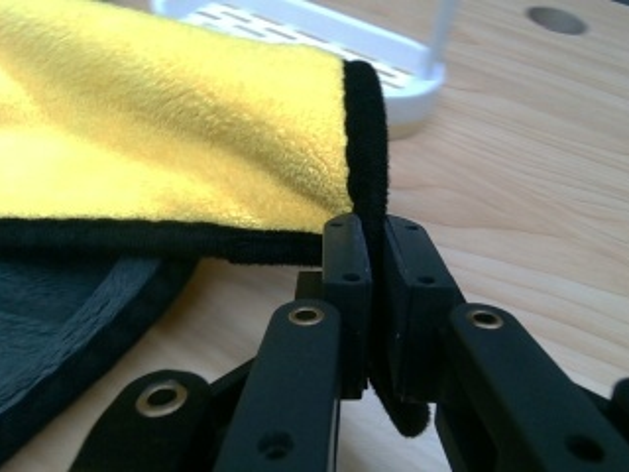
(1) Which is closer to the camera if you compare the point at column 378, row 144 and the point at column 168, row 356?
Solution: the point at column 378, row 144
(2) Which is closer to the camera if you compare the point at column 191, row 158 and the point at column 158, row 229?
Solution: the point at column 158, row 229
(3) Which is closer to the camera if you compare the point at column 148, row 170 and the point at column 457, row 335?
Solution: the point at column 457, row 335
